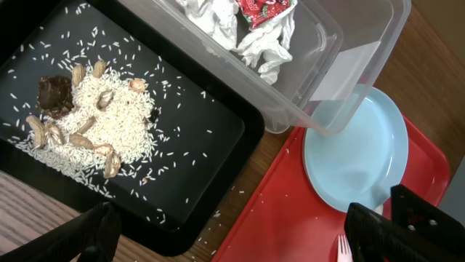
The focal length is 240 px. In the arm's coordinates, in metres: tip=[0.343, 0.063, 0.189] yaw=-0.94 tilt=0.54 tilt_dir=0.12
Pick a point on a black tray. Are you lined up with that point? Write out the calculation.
Black tray: at (220, 113)
Spot straight below the gripper: (185, 161)
Error right in the picture ~ 0.042 m
Error up in the picture ~ 0.059 m
Picture right, in the arm's axes = (cos(yaw), sin(yaw)) = (cos(-0.94), sin(-0.94)) = (0.590, -0.808)
Picture up, in the arm's axes = (-sin(yaw), cos(yaw)) = (0.808, 0.590)
Move = error right * picture right + error up * picture up = 0.042 * (0.590, -0.808) + 0.059 * (0.808, 0.590) = (0.072, 0.001) m
New position = tip + move = (0.343, 0.063) + (0.072, 0.001) = (0.415, 0.064) m
Distance to move = sqrt(0.072**2 + 0.001**2) = 0.072 m
Lined up (within 0.02 m)? 0.072 >= 0.02, so no
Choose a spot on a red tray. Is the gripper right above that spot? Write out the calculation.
Red tray: at (288, 225)
Spot straight below the gripper: (185, 161)
Error right in the picture ~ 0.140 m
Error up in the picture ~ -0.093 m
Picture right, in the arm's axes = (cos(yaw), sin(yaw)) = (cos(-0.94), sin(-0.94)) = (0.590, -0.808)
Picture up, in the arm's axes = (-sin(yaw), cos(yaw)) = (0.808, 0.590)
Move = error right * picture right + error up * picture up = 0.140 * (0.590, -0.808) + (-0.093) * (0.808, 0.590) = (0.007, -0.168) m
New position = tip + move = (0.343, 0.063) + (0.007, -0.168) = (0.350, -0.105) m
Distance to move = sqrt(0.007**2 + (-0.168)**2) = 0.168 m
Lined up (within 0.02 m)? 0.168 >= 0.02, so no
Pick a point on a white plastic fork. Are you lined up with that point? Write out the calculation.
White plastic fork: at (343, 248)
Spot straight below the gripper: (185, 161)
Error right in the picture ~ 0.229 m
Error up in the picture ~ -0.135 m
Picture right, in the arm's axes = (cos(yaw), sin(yaw)) = (cos(-0.94), sin(-0.94)) = (0.590, -0.808)
Picture up, in the arm's axes = (-sin(yaw), cos(yaw)) = (0.808, 0.590)
Move = error right * picture right + error up * picture up = 0.229 * (0.590, -0.808) + (-0.135) * (0.808, 0.590) = (0.026, -0.265) m
New position = tip + move = (0.343, 0.063) + (0.026, -0.265) = (0.369, -0.202) m
Distance to move = sqrt(0.026**2 + (-0.265)**2) = 0.266 m
Lined up (within 0.02 m)? 0.266 >= 0.02, so no
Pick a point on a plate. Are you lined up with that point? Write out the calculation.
Plate: at (356, 159)
Spot straight below the gripper: (185, 161)
Error right in the picture ~ 0.253 m
Error up in the picture ~ -0.004 m
Picture right, in the arm's axes = (cos(yaw), sin(yaw)) = (cos(-0.94), sin(-0.94)) = (0.590, -0.808)
Picture up, in the arm's axes = (-sin(yaw), cos(yaw)) = (0.808, 0.590)
Move = error right * picture right + error up * picture up = 0.253 * (0.590, -0.808) + (-0.004) * (0.808, 0.590) = (0.146, -0.207) m
New position = tip + move = (0.343, 0.063) + (0.146, -0.207) = (0.489, -0.144) m
Distance to move = sqrt(0.146**2 + (-0.207)**2) = 0.253 m
Lined up (within 0.02 m)? 0.253 >= 0.02, so no
